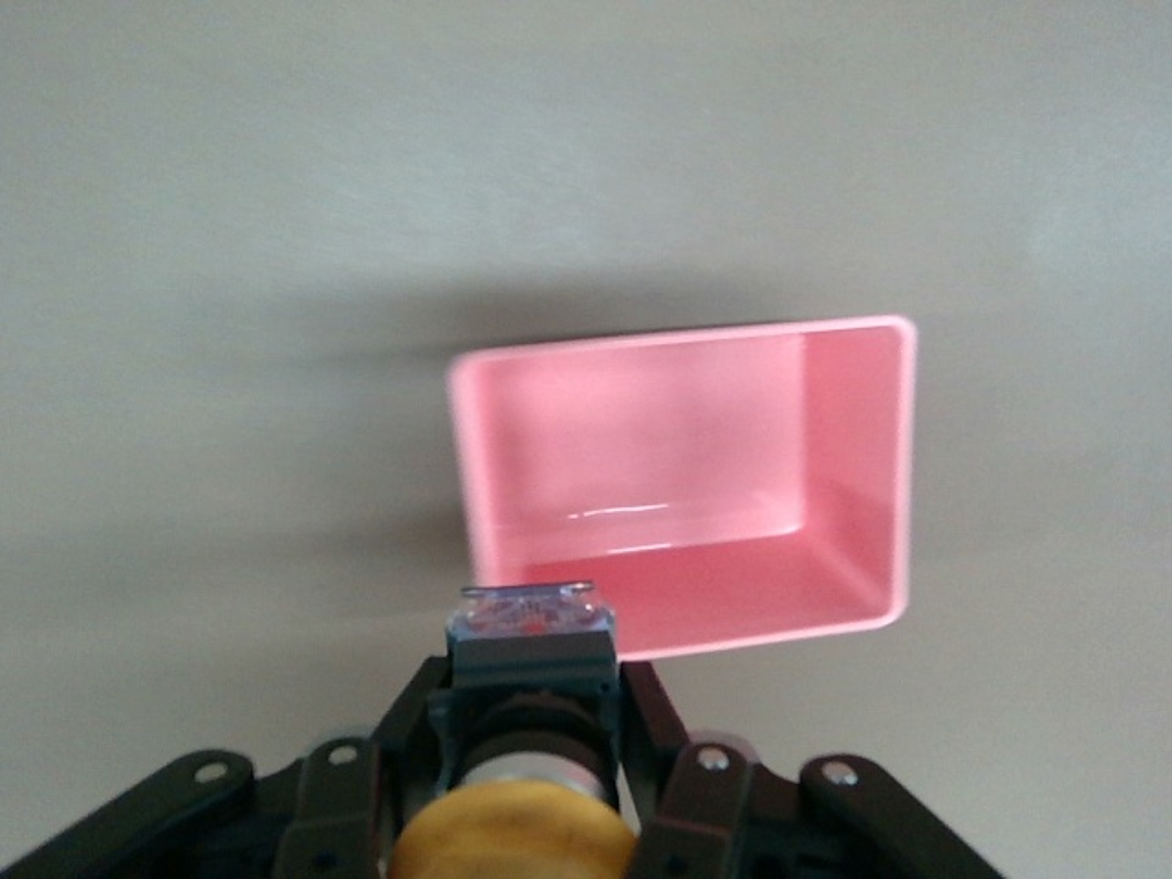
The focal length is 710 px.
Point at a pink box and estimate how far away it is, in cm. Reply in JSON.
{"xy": [715, 475], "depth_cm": 30.1}
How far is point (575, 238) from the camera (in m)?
0.275
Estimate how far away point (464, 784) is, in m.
0.109
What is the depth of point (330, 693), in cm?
30.6
